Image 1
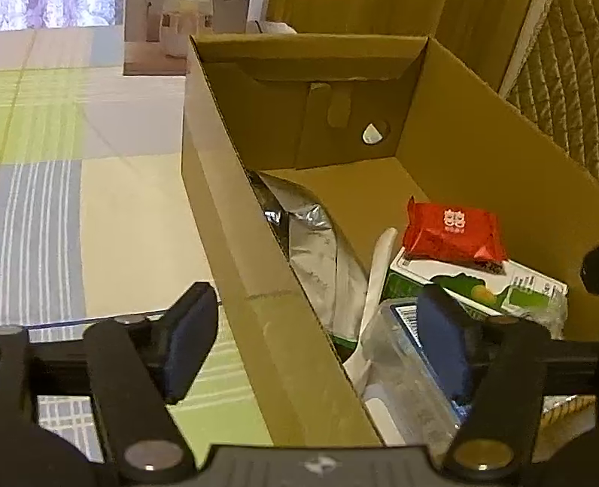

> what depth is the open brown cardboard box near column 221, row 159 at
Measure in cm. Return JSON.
{"result_cm": 31.0}
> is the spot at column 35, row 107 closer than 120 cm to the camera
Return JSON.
{"result": true}
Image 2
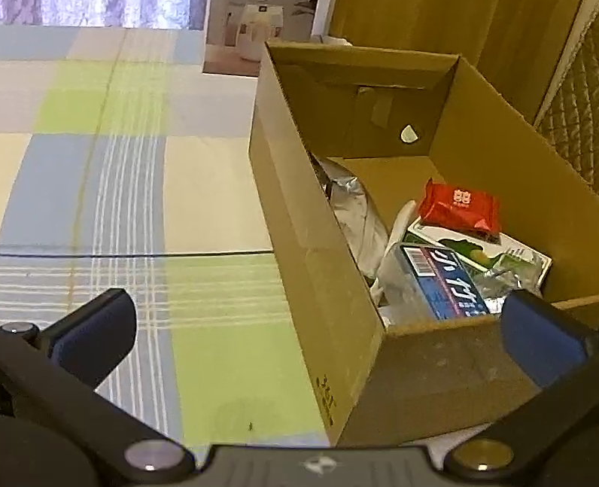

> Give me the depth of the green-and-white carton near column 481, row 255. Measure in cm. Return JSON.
{"result_cm": 42.3}
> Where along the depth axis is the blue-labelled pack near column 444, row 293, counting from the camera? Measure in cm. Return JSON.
{"result_cm": 34.4}
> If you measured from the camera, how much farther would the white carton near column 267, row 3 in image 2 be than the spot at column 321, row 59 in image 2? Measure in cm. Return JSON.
{"result_cm": 12.3}
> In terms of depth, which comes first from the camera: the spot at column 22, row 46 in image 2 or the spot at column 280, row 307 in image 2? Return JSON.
{"result": "spot at column 280, row 307 in image 2"}
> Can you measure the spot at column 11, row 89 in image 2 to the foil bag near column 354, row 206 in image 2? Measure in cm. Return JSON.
{"result_cm": 44.0}
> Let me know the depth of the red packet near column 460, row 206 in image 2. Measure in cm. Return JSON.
{"result_cm": 43.4}
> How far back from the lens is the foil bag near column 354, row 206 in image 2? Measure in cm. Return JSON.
{"result_cm": 42.7}
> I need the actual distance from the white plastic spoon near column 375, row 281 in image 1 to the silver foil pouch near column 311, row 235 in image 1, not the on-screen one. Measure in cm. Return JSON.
{"result_cm": 4.7}
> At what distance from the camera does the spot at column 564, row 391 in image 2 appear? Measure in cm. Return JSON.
{"result_cm": 7.5}
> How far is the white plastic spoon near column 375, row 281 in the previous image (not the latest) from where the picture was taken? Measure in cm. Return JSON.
{"result_cm": 33.0}
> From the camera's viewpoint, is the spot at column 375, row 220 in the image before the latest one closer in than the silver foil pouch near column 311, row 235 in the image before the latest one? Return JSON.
{"result": false}
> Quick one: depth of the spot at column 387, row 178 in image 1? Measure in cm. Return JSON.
{"result_cm": 51.2}
